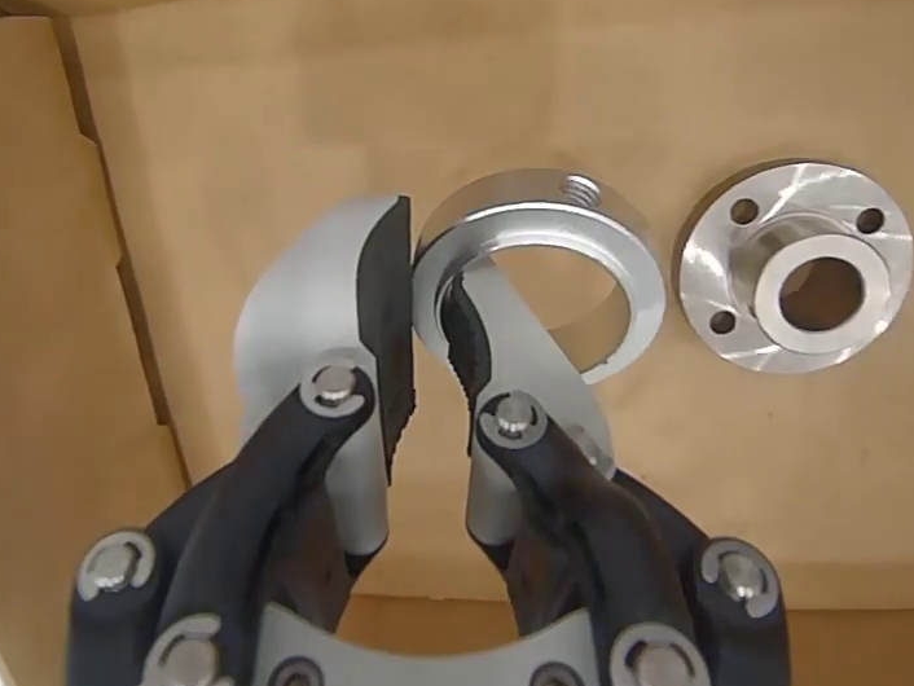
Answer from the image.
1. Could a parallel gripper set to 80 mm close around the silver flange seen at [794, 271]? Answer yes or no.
Yes
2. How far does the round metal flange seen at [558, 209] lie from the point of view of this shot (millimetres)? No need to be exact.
124
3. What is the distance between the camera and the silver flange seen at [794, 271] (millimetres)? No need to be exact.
147
